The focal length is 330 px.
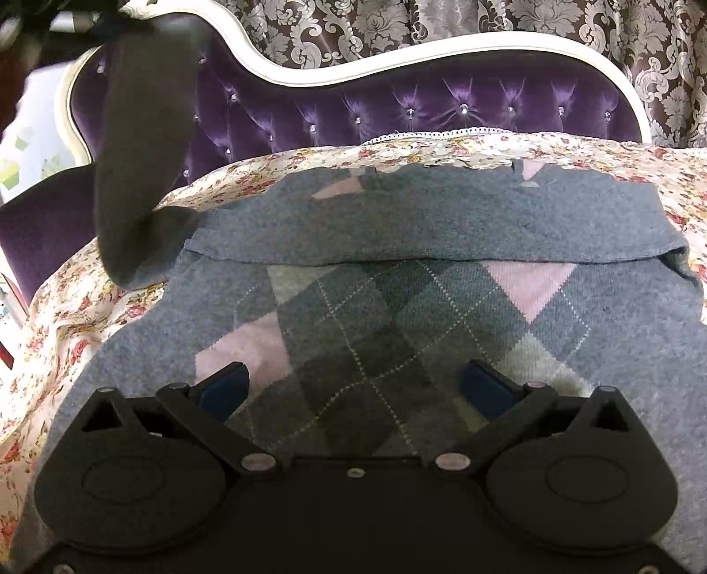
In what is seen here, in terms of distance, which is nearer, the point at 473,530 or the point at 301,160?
the point at 473,530

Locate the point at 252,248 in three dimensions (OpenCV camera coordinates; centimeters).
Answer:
(-8.6, -3.3, 25.7)

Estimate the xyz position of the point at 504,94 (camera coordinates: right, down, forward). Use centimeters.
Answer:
(25.3, -33.7, 45.4)

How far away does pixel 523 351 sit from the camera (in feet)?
0.441

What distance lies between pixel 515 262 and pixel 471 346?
0.071 meters

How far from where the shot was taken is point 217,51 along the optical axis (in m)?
0.522

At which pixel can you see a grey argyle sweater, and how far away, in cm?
(397, 309), 17.5 cm

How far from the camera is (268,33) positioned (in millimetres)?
523

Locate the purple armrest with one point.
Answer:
(39, 230)

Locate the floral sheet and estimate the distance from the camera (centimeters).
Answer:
(89,309), 27.7 centimeters

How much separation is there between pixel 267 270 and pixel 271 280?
0.015 meters

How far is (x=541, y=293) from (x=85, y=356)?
0.309 meters

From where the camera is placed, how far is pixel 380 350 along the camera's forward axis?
15.4cm

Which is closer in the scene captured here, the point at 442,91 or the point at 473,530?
the point at 473,530

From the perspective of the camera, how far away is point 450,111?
0.498 m

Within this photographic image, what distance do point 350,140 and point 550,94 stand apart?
0.389 metres

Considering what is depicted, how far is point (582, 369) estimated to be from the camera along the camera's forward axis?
0.117m

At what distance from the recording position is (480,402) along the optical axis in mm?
111

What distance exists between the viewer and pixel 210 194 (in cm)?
48.8

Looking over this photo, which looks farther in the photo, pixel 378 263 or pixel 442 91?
pixel 442 91
